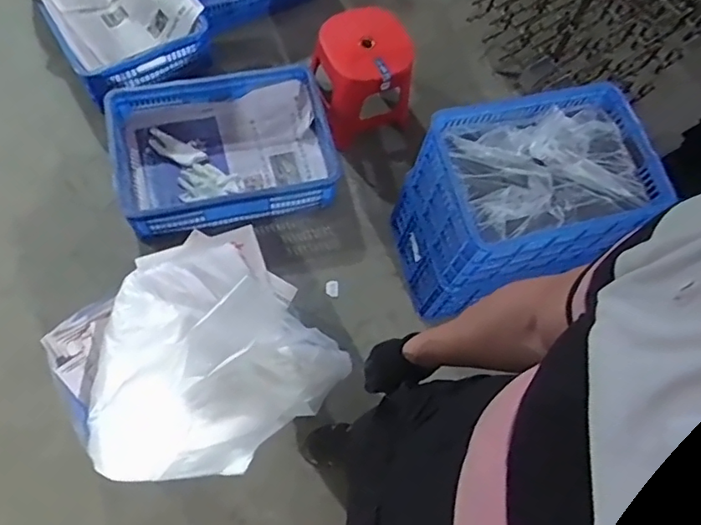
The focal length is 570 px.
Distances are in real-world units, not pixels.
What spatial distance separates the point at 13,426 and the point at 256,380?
781 mm

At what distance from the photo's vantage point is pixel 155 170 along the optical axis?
170.3 cm

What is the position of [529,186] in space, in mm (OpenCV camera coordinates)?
(390, -166, 1243)

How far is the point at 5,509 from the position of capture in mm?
1402

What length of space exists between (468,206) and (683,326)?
0.952 meters

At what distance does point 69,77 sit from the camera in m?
1.844

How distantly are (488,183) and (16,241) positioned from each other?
1.360m

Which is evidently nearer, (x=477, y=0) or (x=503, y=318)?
(x=503, y=318)

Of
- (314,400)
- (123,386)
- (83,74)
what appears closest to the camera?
(123,386)

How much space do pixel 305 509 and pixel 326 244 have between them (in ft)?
2.354

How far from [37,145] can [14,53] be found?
0.380 metres

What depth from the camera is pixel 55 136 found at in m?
1.815

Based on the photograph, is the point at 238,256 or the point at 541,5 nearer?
the point at 238,256

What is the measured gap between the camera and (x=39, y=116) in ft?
5.946

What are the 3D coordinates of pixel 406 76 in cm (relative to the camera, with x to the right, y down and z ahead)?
(16.9, -55.7, 171.3)

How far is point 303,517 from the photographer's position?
4.743ft

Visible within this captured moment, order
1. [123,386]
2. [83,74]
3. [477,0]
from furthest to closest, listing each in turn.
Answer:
[477,0] > [83,74] > [123,386]

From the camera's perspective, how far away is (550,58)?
1789 millimetres

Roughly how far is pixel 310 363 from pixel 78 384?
1.586 feet

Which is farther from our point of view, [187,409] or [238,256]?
[238,256]

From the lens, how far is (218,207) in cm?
159.3

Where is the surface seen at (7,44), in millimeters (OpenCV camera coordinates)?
(-1134, -721, 1894)

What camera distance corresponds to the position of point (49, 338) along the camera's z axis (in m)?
1.180
